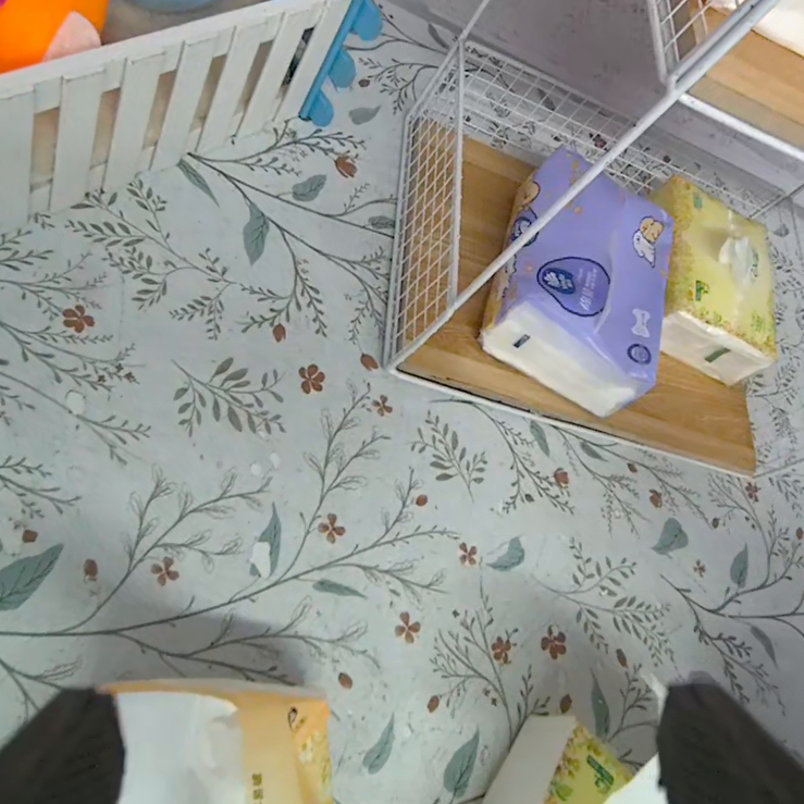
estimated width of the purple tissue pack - 10.4 cm
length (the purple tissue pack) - 14.6 cm
